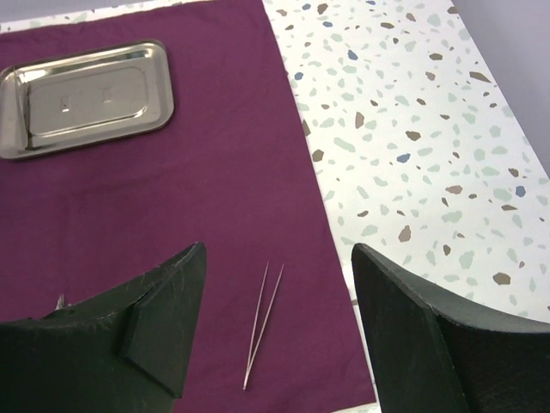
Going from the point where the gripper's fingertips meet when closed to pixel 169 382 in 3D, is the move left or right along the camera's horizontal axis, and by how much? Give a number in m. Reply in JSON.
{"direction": "left", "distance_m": 0.032}

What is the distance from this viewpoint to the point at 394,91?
470mm

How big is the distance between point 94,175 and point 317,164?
284 mm

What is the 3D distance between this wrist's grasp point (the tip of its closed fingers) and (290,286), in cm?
23.0

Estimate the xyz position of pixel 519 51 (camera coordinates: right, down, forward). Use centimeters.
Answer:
(33.0, -22.3, 46.4)

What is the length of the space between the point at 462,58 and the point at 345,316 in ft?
1.346

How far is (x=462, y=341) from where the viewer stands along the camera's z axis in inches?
2.35

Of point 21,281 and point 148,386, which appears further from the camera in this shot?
point 21,281

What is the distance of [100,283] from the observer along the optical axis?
376mm

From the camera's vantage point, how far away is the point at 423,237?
39.0 centimetres

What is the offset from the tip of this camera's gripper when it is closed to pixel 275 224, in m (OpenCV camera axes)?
(-0.006, -0.003, 0.248)

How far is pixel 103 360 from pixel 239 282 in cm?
31.3

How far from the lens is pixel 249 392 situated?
331mm

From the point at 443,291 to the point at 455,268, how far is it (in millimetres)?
323

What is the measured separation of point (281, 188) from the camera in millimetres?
414

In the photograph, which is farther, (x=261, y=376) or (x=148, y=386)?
(x=261, y=376)

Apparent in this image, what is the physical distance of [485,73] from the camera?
479 millimetres

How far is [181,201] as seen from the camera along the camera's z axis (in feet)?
1.346

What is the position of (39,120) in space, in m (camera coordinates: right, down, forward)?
(-0.333, -0.126, 0.459)

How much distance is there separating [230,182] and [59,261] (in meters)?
0.217

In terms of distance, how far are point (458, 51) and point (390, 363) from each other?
53.8cm

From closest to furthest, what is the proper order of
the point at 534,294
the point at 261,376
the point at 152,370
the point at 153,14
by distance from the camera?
1. the point at 152,370
2. the point at 261,376
3. the point at 534,294
4. the point at 153,14

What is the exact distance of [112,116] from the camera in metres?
0.459

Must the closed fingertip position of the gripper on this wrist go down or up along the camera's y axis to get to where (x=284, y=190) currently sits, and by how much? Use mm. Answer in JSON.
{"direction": "up", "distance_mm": 44}

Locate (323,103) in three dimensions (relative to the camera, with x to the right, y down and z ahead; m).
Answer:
(0.057, -0.149, 0.465)

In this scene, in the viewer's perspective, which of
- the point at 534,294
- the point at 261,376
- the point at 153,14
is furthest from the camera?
the point at 153,14

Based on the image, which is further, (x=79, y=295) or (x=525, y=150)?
(x=525, y=150)
